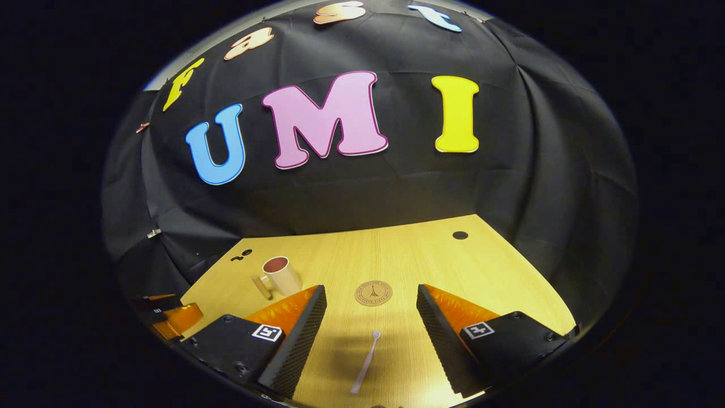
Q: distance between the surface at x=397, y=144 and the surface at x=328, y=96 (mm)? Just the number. 265
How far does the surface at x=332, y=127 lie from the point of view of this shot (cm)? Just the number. 48
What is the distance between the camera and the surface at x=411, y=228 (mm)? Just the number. 636
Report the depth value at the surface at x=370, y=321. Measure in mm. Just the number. 299
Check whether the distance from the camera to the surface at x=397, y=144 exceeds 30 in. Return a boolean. False
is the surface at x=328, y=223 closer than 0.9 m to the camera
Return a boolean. True
